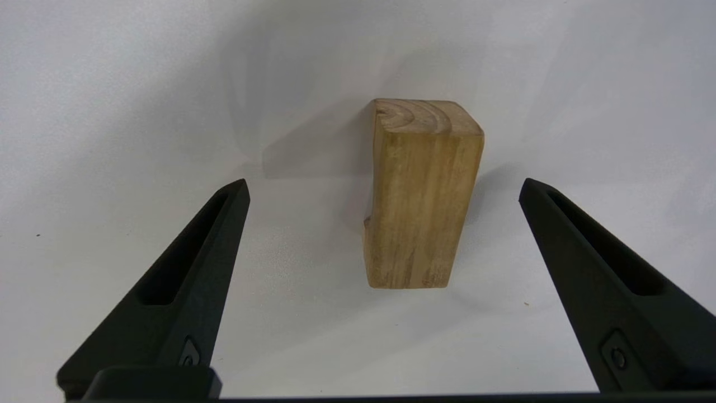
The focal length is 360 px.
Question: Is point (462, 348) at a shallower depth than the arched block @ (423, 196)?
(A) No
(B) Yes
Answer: (A)

